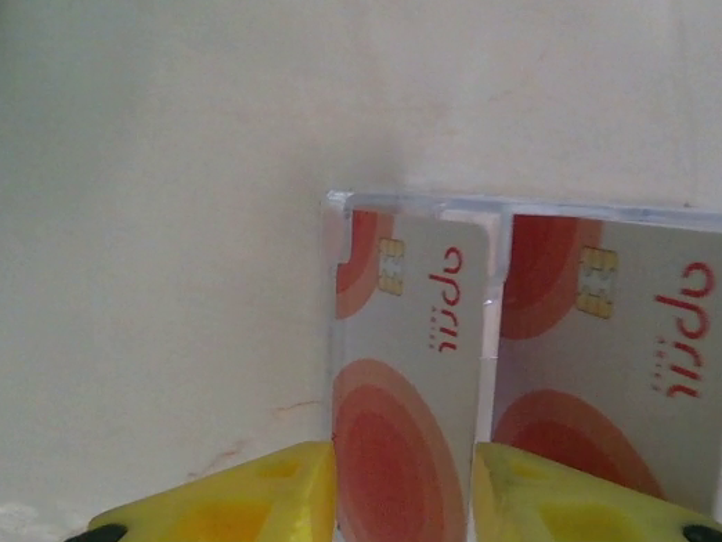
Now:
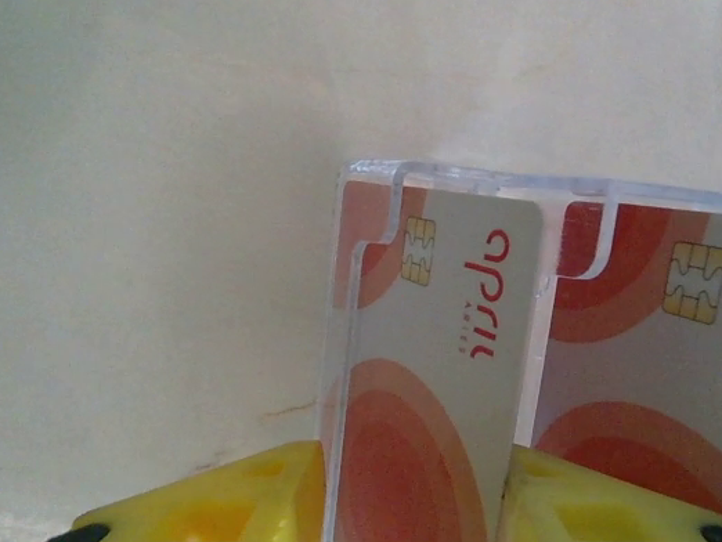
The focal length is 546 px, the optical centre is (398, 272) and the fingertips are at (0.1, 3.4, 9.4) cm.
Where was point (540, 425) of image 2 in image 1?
[496, 413]
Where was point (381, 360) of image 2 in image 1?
[368, 359]
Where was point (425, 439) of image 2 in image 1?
[409, 427]
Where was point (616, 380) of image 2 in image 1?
[550, 368]
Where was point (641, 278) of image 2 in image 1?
[559, 280]
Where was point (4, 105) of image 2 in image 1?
[61, 157]
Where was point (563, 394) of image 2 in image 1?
[512, 385]
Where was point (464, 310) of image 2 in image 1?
[431, 314]
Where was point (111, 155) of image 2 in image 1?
[142, 193]
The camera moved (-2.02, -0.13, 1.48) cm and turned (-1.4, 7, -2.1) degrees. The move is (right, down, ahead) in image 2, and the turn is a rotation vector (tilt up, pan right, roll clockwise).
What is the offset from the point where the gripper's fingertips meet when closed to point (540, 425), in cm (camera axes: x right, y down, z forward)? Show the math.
In image 1: (496, 413)
Lens distortion: small
With the camera's turn undone = (496, 413) rotated by (1.4, -7, 2.1) degrees = (423, 399)
Disparity in x = 423 − 540 = -117 px
Pixels from centre = 423 − 398 = 25 px
Depth = (focal length × move right − pixels from centre × move ahead) / disparity = (546 × (-2.02) − 25 × 1.48) / (-117) = (-1102.92 − 37) / (-117) = -1139.92 / (-117) = 9.7 cm
Right of the camera = (x − centre x) × depth / focal length = (540 − 398) × 9.7 / 546 = 2.5 cm
Down from the camera = (y − centre y) × depth / focal length = (425 − 272) × 9.7 / 546 = 2.7 cm
From the fingertips = (right, down, depth) − fingertips = (2.5, 2.7, 9.7) − (0.1, 3.4, 9.4) = (2.4, -0.7, 0.3) cm
If I closed now, would that point be between the fingertips? maybe
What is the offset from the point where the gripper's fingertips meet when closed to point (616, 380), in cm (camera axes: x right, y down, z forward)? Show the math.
In image 1: (550, 368)
Lens distortion: small
With the camera's turn undone = (550, 368) rotated by (1.4, -7, 2.1) degrees = (476, 356)
Disparity in x = 476 − 616 = -140 px
Pixels from centre = 476 − 398 = 78 px
Depth = (focal length × move right − pixels from centre × move ahead) / disparity = (546 × (-2.02) − 78 × 1.48) / (-140) = (-1102.92 − 115.44) / (-140) = -1218.36 / (-140) = 8.7 cm
Right of the camera = (x − centre x) × depth / focal length = (616 − 398) × 8.7 / 546 = 3.5 cm
Down from the camera = (y − centre y) × depth / focal length = (380 − 272) × 8.7 / 546 = 1.7 cm
From the fingertips = (right, down, depth) − fingertips = (3.5, 1.7, 8.7) − (0.1, 3.4, 9.4) = (3.4, -1.7, -0.7) cm
If I closed now, would that point be between the fingertips? maybe
